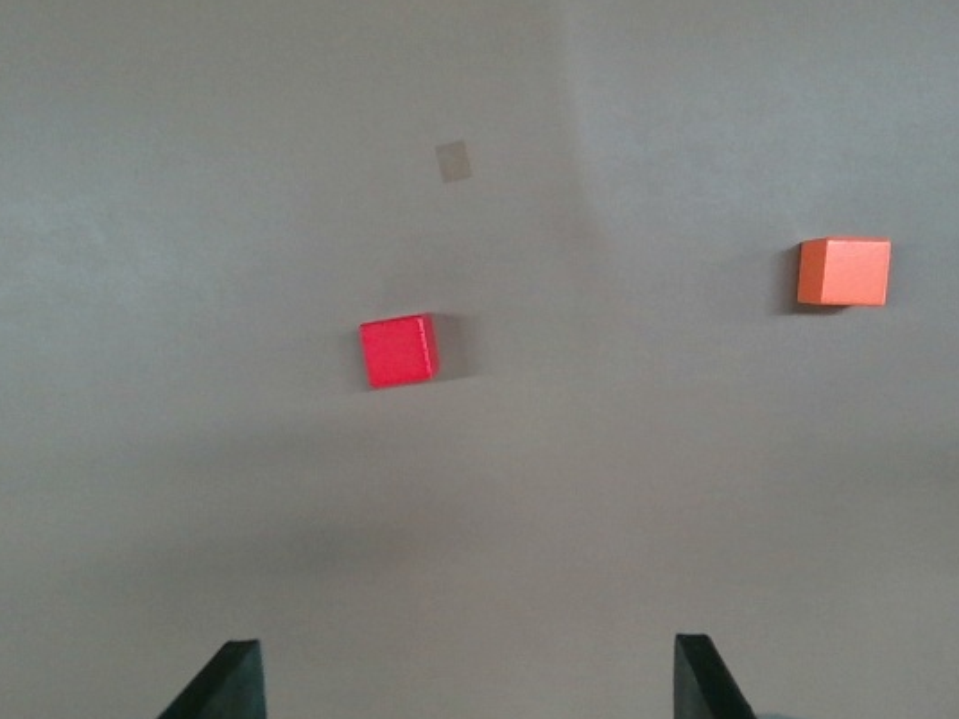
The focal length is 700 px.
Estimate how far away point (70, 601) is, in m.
0.60
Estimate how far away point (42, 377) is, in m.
0.57
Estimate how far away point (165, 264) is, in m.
0.56
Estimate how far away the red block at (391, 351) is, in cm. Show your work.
Physical size ≈ 5.4 cm
Endpoints: (365, 356), (436, 345)
Size in the image = √((436 - 365)² + (356 - 345)²) = 72 px
Depth = focal length × physical size / size in the image = 700 × 5.4 / 72 = 52.5 cm
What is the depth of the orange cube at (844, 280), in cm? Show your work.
Physical size ≈ 5.0 cm
Endpoints: (844, 237), (844, 305)
Size in the image = 305 - 237 = 68 px
Depth = focal length × physical size / size in the image = 700 × 5.0 / 68 = 51.5 cm
